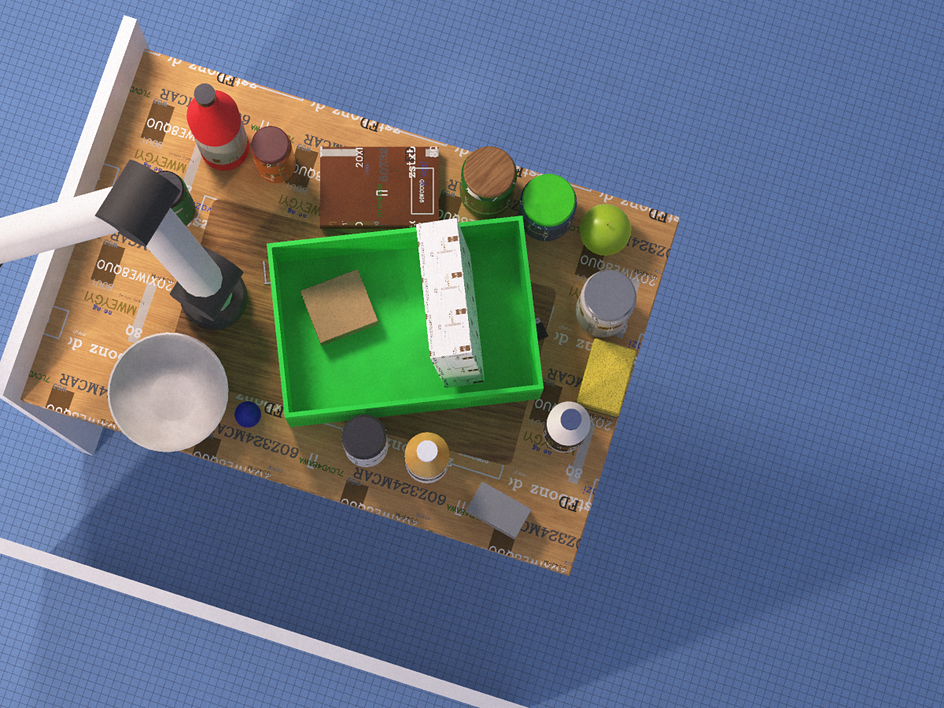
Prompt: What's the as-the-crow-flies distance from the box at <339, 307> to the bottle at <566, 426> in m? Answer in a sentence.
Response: They're about 0.41 m apart.

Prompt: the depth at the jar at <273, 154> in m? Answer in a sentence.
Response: It's roughly 3.13 m from the lens.

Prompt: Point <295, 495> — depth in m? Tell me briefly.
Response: About 3.92 m.

